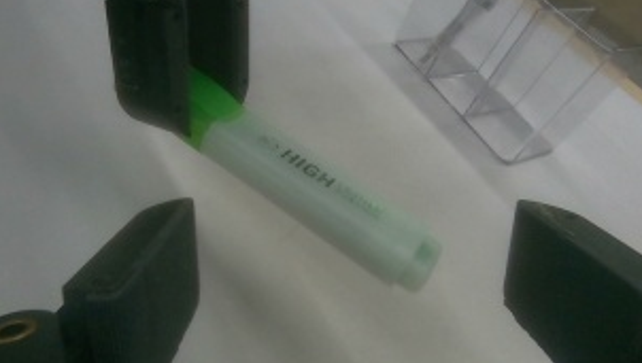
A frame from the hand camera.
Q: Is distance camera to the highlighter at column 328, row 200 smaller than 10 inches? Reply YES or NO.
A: YES.
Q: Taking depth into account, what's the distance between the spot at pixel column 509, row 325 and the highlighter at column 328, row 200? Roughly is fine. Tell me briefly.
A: My estimate is 5 inches.
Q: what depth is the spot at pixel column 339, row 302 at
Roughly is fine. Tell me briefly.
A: I'd estimate 7 inches.
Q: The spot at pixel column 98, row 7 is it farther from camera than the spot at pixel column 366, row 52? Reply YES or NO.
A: NO.
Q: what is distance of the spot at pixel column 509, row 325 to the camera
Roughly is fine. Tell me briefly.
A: About 8 inches from the camera.
